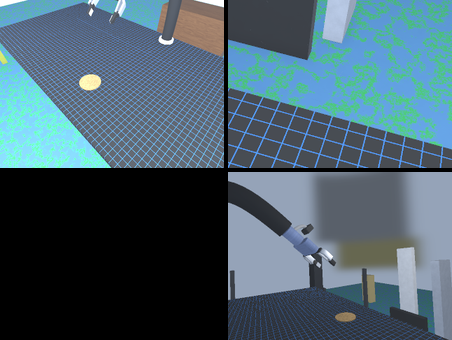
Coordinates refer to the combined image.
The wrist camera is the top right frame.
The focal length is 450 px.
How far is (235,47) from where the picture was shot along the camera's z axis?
6.197 ft

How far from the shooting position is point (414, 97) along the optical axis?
1822 millimetres

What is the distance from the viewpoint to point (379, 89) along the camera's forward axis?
1.827 m

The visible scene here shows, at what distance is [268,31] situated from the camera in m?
1.827

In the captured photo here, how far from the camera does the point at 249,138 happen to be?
1.631 feet

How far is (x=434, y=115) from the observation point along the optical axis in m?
1.771

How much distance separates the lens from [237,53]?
1862 mm
